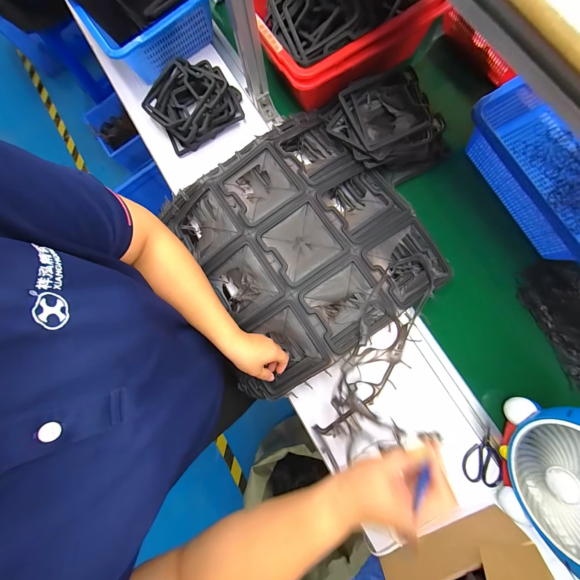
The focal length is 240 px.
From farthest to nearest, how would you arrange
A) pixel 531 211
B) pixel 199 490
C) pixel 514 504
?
1. pixel 199 490
2. pixel 531 211
3. pixel 514 504

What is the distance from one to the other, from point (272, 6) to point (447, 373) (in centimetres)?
89.1

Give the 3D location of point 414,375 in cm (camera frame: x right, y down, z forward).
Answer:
(26.9, 18.5, 52.7)

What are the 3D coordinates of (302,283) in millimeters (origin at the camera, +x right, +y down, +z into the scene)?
(25, -13, 503)

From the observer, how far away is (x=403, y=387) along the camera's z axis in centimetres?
53.1

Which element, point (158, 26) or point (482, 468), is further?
point (158, 26)

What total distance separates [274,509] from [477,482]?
451 mm

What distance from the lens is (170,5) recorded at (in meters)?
0.561

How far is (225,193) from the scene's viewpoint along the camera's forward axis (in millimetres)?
551

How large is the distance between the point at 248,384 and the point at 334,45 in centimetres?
73.0

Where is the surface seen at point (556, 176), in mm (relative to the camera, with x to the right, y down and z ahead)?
(607, -258, 557)

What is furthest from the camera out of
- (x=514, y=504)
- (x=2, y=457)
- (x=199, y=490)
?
(x=199, y=490)

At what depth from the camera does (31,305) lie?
0.163m

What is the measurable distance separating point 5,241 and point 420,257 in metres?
0.564

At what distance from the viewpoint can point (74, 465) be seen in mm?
165

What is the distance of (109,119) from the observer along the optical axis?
55.99 inches

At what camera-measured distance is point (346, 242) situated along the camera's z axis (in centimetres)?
50.9

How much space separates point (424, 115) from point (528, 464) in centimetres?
68.8

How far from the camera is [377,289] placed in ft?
1.590

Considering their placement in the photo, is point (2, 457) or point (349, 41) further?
point (349, 41)

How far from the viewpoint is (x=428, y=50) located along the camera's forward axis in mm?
681

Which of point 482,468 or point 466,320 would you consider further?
point 466,320

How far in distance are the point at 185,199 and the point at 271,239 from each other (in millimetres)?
232
